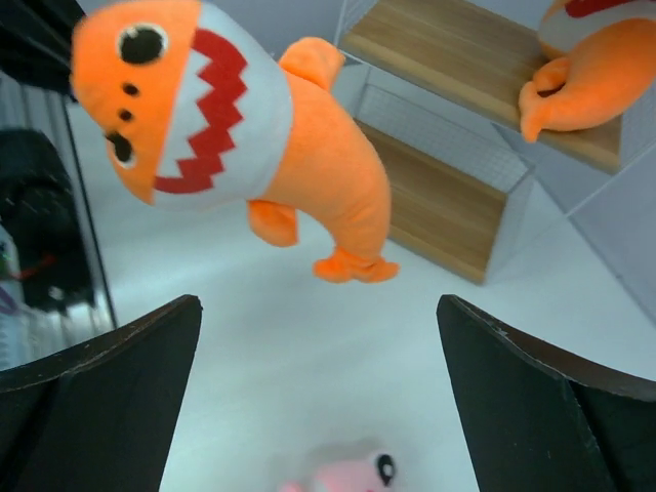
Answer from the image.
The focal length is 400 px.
**Question:** What's the distance from my viewpoint to point (x=524, y=98)?
**Answer:** 0.372 m.

**Question:** What's the z-distance of point (x=423, y=387) from the camera?
**Answer:** 0.490 m.

**Question:** When you look at this picture and think about how far things are from the camera, which would you say is nearer, point (x=405, y=416) or point (x=376, y=234)?
**Answer:** Point (x=376, y=234).

**Question:** Any idea how far point (x=107, y=315) is from point (x=423, y=387)?
**Answer:** 0.386 m.

